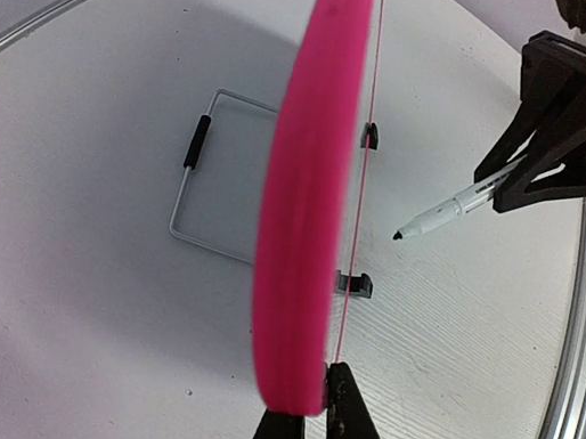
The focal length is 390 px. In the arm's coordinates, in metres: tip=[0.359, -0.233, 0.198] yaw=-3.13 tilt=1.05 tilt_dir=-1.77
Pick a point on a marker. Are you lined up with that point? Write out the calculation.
Marker: at (480, 192)
Going straight down, the gripper lands at: (231, 387)
Offset right in the image ≈ 0.078 m
Offset up in the image ≈ 0.075 m
Image right, in the arm's axes = (cos(yaw), sin(yaw)) = (cos(-3.13), sin(-3.13)) = (-1.000, -0.012)
Image up, in the arm's axes = (-sin(yaw), cos(yaw)) = (0.012, -1.000)
Move = offset right · image right + offset up · image up = 0.078 · (-1.000, -0.012) + 0.075 · (0.012, -1.000) = (-0.077, -0.076) m
Goal = tip + move = (0.359, -0.233) + (-0.077, -0.076) = (0.282, -0.309) m
Distance to move = √((-0.077)² + (-0.076)²) = 0.108 m
Lined up (within 0.02 m)? 0.108 ≥ 0.02, so no
